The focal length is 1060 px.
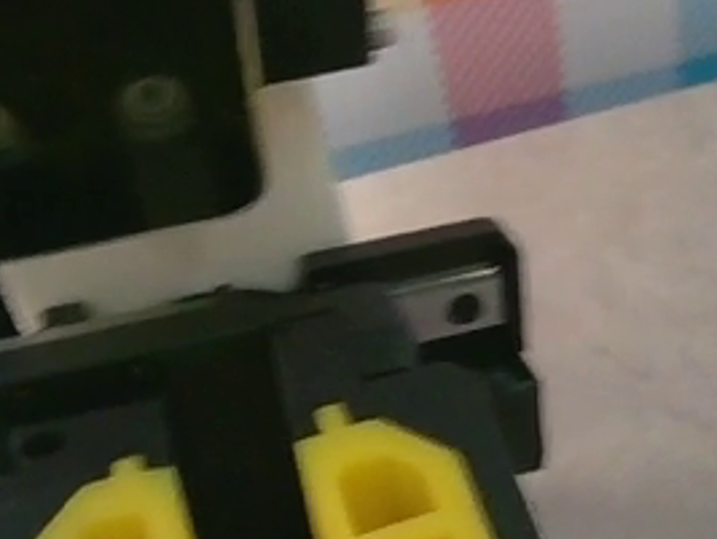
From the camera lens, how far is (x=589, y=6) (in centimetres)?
74.1

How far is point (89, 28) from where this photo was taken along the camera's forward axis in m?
0.109

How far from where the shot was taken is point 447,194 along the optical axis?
0.684 m

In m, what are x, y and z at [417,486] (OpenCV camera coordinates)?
(0.007, 0.027, 0.129)

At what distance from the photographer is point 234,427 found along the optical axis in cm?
15.3

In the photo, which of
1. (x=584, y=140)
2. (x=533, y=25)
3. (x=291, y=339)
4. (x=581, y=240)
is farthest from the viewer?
(x=533, y=25)

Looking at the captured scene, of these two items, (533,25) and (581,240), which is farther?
(533,25)

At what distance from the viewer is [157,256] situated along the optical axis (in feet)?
0.528

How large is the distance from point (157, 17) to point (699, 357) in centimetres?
45.7

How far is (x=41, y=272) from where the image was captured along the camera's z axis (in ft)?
0.519

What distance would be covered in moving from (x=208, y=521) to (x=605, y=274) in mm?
457

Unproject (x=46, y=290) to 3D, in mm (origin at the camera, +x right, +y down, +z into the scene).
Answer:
(-45, 3, 159)

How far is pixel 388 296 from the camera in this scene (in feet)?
0.499

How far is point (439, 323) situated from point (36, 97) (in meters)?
0.075

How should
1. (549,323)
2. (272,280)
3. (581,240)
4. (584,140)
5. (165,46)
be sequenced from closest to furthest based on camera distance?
1. (165,46)
2. (272,280)
3. (549,323)
4. (581,240)
5. (584,140)

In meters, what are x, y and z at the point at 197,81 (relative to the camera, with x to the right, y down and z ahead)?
(-0.017, -0.020, 0.118)

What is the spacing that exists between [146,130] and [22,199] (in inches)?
0.66

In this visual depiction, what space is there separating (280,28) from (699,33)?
0.696 meters

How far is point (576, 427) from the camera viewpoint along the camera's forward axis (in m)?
0.503

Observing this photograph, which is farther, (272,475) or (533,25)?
(533,25)

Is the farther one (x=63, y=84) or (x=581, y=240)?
(x=581, y=240)

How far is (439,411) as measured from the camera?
135mm

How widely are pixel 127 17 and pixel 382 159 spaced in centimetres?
68.7
